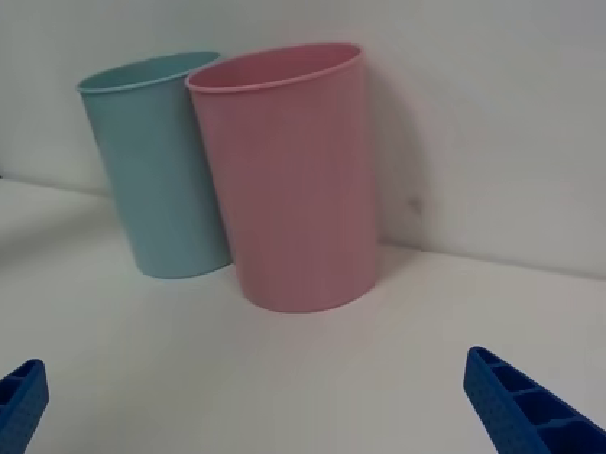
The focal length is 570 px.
Which of the pink bin located at <291, 165> and the light blue bin located at <146, 133> is the camera farther from?

light blue bin

Looking at the picture, what's the actual width of the pink bin located at <291, 165> (millimeters)? No need to be exact. Digits only.

142

Please estimate the real-world length of the pink bin located at <291, 165>, taking its longest visible dimension. (in millimeters) No need to be exact. Digits only.

270

